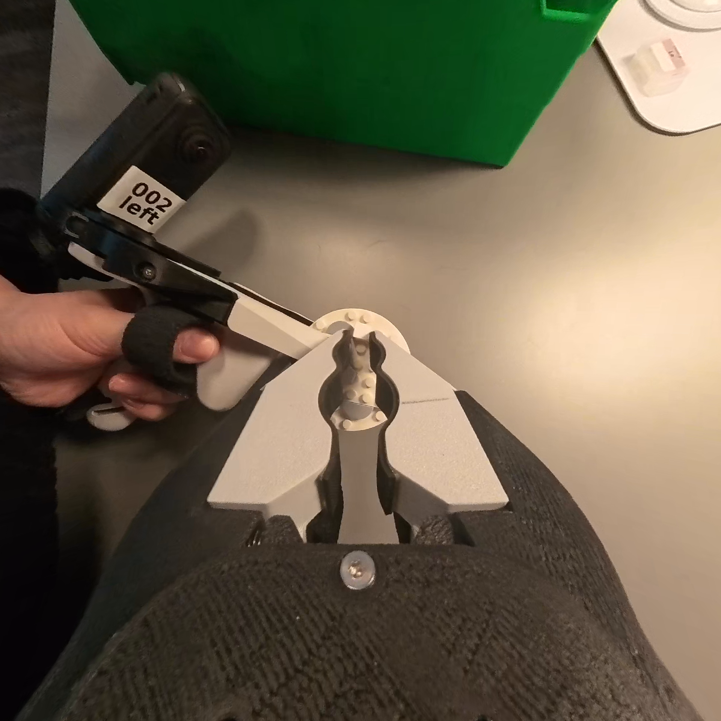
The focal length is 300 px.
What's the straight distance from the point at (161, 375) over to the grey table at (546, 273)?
23.6 centimeters
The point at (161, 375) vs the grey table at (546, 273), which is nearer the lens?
The point at (161, 375)
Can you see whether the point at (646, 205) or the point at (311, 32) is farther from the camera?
The point at (646, 205)
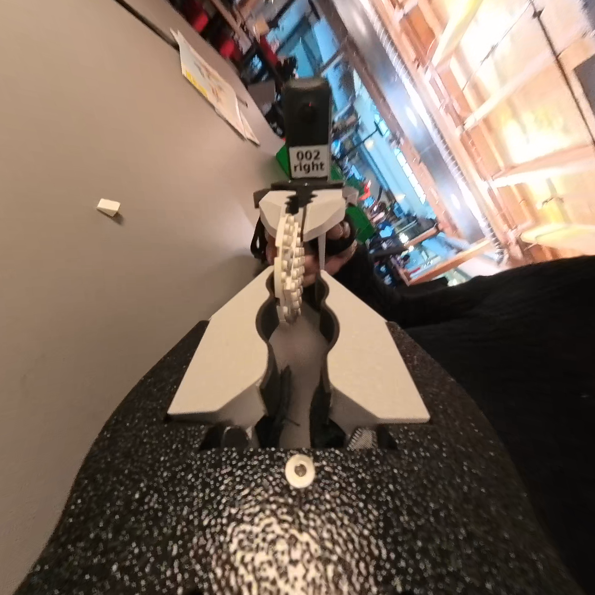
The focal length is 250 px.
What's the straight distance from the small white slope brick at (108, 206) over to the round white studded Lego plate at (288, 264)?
10.8 centimeters
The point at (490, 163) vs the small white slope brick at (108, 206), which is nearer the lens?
The small white slope brick at (108, 206)
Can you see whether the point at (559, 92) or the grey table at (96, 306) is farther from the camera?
The point at (559, 92)
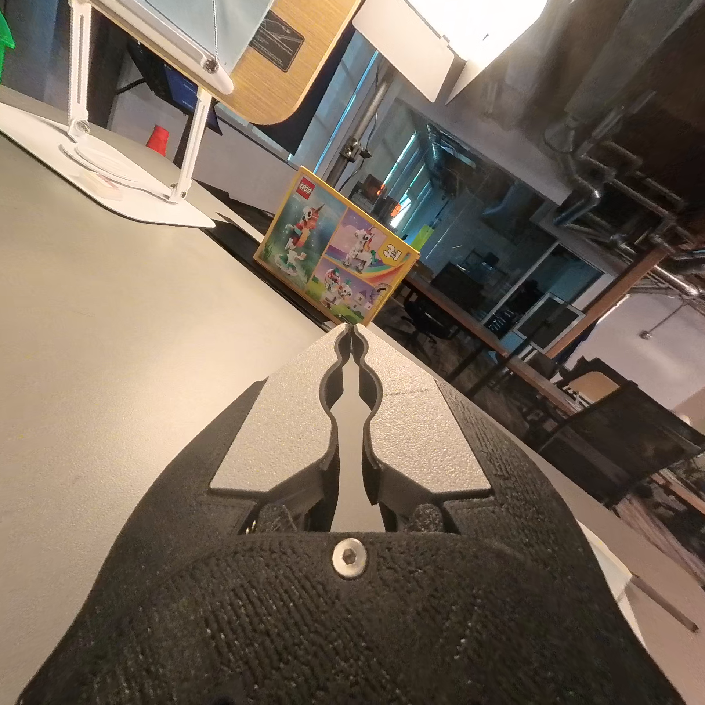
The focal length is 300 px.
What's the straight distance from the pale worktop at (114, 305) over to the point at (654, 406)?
210.1 centimeters
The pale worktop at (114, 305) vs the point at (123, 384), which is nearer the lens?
The point at (123, 384)
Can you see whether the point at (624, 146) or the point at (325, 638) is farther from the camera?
The point at (624, 146)
